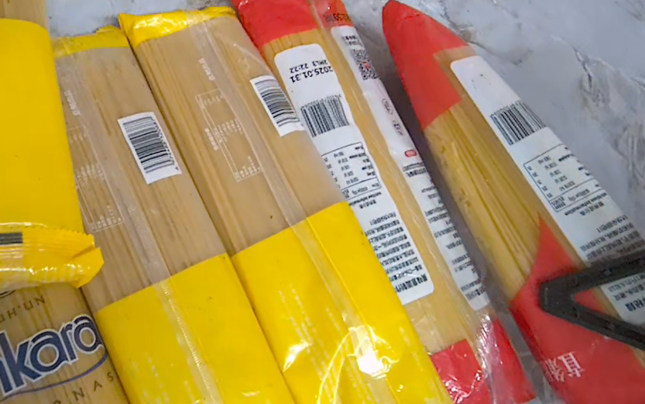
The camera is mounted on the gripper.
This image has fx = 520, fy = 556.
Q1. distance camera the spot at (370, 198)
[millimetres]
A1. 337 mm

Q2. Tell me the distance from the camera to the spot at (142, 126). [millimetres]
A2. 271 mm

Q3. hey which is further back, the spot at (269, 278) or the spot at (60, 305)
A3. the spot at (269, 278)

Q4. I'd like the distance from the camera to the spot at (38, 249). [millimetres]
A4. 192 mm

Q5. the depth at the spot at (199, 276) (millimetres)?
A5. 258 mm

